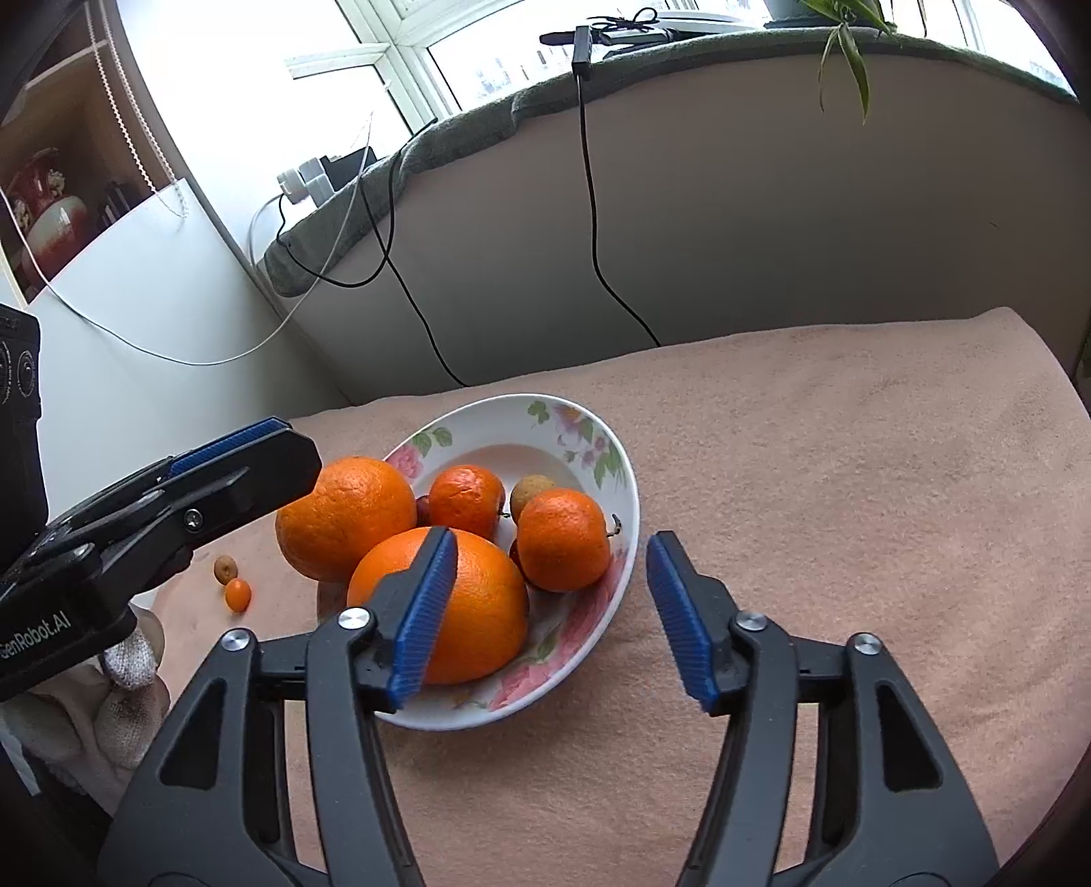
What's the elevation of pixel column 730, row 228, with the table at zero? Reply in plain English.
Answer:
Measured up from the table, pixel column 730, row 228 is at 19 millimeters.
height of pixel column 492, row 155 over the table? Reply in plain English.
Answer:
Measured up from the table, pixel column 492, row 155 is at 142 millimeters.
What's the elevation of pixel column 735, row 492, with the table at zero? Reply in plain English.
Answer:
Relative to the table, the height of pixel column 735, row 492 is 0 millimeters.
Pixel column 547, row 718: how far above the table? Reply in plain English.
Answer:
Relative to the table, the height of pixel column 547, row 718 is 0 millimeters.
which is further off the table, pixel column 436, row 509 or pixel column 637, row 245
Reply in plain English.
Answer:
Of pixel column 436, row 509 and pixel column 637, row 245, pixel column 436, row 509 is higher.
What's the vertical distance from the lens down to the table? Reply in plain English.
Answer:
The camera is 163 millimeters above the table.
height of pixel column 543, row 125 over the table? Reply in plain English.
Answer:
Relative to the table, the height of pixel column 543, row 125 is 150 millimeters.
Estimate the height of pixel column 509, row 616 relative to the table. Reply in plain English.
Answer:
Relative to the table, the height of pixel column 509, row 616 is 38 millimeters.
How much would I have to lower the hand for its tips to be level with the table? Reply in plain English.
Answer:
To bring its tips level with the table, the hand must descend 55 millimeters.
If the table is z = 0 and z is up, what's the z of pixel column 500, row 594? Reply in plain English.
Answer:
Measured up from the table, pixel column 500, row 594 is at 45 millimeters.
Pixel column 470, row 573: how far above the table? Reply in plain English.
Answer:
Pixel column 470, row 573 is 54 millimeters above the table.
